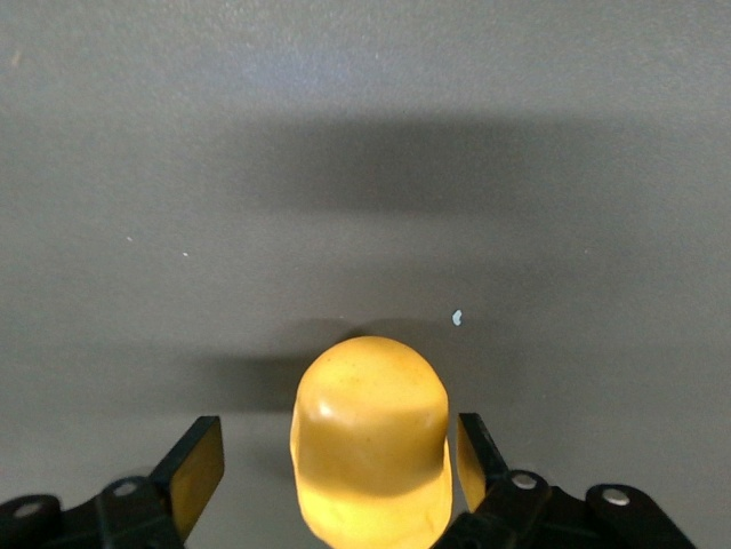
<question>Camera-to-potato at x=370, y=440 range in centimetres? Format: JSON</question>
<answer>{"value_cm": 13.7}</answer>
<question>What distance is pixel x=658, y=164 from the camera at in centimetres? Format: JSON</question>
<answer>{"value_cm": 14.6}</answer>
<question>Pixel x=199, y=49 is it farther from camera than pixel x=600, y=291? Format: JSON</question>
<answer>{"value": false}</answer>
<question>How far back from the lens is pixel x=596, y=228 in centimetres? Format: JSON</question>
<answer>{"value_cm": 15.5}</answer>
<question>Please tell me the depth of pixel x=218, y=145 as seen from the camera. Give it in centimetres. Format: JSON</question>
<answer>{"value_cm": 14.1}</answer>
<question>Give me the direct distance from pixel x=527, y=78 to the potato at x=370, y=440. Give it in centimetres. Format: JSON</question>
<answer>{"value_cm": 12.2}</answer>
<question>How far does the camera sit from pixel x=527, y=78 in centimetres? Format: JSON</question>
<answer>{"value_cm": 13.5}</answer>
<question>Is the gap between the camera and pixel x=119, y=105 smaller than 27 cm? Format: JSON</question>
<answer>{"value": true}</answer>
